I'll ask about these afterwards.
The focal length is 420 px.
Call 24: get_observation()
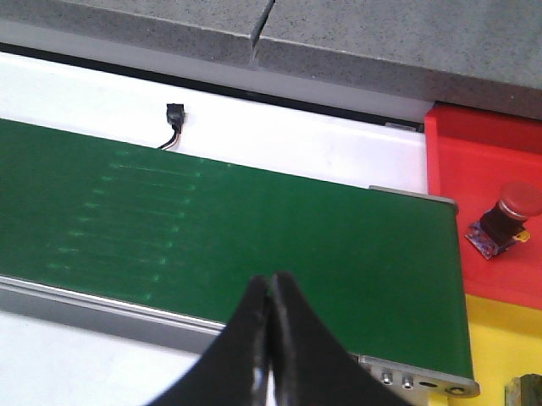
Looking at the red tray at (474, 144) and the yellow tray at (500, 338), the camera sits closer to the yellow tray.
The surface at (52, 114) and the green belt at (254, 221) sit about 0.320 m from each other.
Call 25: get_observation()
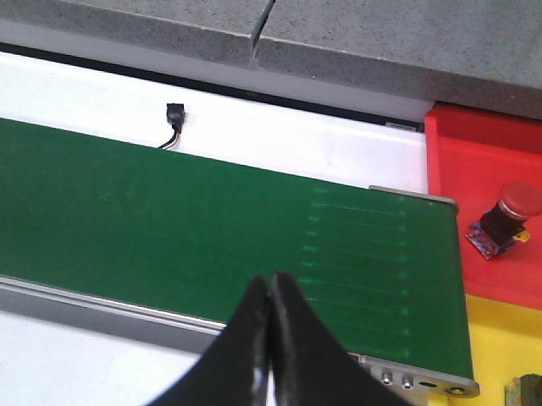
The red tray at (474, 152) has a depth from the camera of 0.508 m.
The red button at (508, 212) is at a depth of 0.369 m.
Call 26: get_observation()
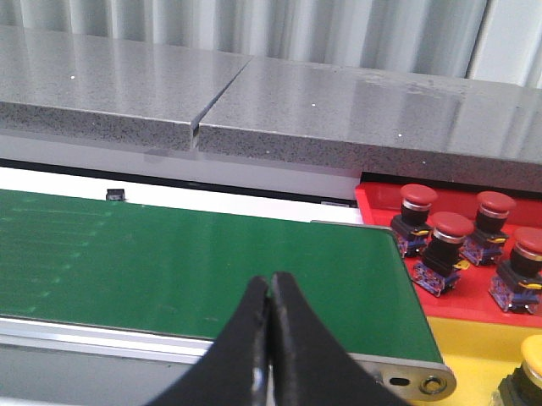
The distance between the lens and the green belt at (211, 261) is 0.317 m.
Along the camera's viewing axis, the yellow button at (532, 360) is 0.249 m out.
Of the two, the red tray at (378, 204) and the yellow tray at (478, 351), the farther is the red tray.
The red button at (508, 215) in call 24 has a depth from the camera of 0.371 m.
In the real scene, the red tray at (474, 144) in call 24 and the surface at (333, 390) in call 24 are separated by 0.520 m, point to point.
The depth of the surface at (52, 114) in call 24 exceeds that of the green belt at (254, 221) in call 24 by 0.165 m.
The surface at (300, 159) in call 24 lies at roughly 0.486 m from the camera.
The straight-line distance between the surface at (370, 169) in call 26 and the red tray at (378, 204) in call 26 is 0.056 m.
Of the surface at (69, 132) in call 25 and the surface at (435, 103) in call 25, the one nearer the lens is the surface at (69, 132) in call 25.
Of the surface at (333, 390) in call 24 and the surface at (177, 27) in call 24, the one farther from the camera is the surface at (177, 27) in call 24.
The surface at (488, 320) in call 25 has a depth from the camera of 0.364 m.
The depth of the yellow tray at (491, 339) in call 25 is 0.359 m.
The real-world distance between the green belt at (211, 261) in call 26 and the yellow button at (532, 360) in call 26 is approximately 0.216 m.
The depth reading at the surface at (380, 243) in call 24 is 0.335 m.
